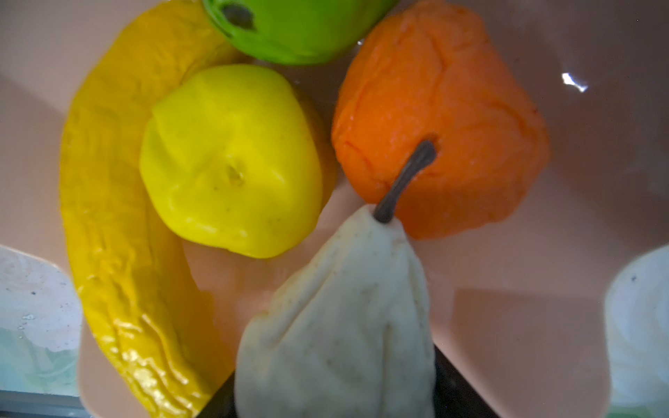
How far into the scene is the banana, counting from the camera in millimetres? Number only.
80
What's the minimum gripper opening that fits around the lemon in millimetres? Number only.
57
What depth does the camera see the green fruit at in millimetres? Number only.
63
